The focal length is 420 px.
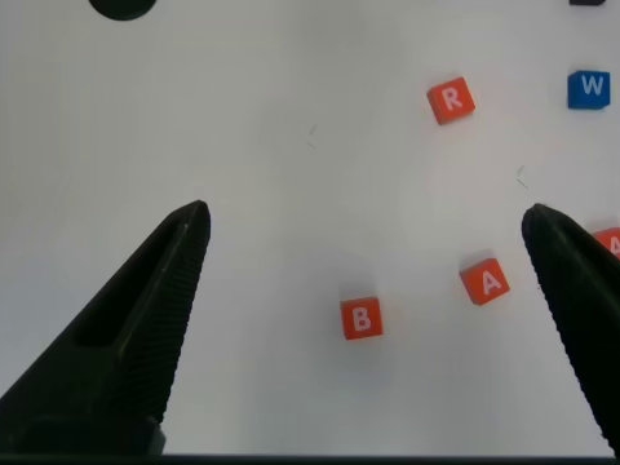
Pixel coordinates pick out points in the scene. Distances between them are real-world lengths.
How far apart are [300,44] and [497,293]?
264 mm

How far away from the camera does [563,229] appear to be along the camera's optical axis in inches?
3.99

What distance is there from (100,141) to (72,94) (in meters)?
0.044

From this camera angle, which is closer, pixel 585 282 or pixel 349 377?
pixel 585 282

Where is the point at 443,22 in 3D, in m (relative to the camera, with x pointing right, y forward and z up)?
(0.117, 0.356, 0.184)

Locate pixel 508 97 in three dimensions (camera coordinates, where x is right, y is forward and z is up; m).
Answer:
(0.175, 0.356, 0.119)

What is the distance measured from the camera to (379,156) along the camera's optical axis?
1.145 ft

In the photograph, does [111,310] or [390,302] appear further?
[390,302]

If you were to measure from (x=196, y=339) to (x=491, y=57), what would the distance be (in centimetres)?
34.6

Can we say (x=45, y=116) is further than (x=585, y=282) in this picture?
Yes

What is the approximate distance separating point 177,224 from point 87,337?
38mm

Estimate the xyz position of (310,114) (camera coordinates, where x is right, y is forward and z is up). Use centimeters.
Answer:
(0.1, 34.8, 9.9)

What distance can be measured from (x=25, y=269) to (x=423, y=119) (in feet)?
1.125

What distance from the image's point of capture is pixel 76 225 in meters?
0.337

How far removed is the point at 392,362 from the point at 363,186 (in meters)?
0.147

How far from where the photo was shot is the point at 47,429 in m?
0.063

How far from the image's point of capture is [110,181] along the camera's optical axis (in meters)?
0.339

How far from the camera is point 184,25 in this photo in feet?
1.139

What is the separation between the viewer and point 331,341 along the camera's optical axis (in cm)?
34.0

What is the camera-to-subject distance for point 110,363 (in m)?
0.073

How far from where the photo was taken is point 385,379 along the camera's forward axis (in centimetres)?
34.0
